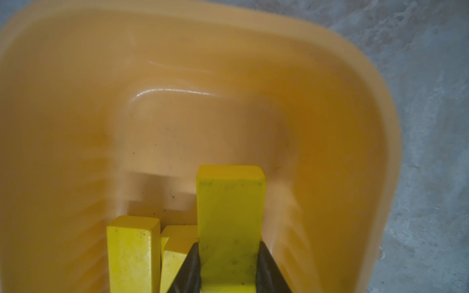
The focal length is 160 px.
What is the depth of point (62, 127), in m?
0.088
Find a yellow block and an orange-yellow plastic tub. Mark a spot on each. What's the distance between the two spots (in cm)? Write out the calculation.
Yellow block: pixel (218, 239), depth ~ 7.8 cm
Orange-yellow plastic tub: pixel (144, 89), depth ~ 11.5 cm
Difference across the image ~ 9.6 cm
Depth difference = 11.5 - 7.8 = 3.7 cm
Straight-line distance = sqrt(difference across the image**2 + depth difference**2) = sqrt(9.6**2 + 3.7**2) = 10.3 cm
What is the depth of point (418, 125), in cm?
12.4
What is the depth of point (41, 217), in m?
0.086
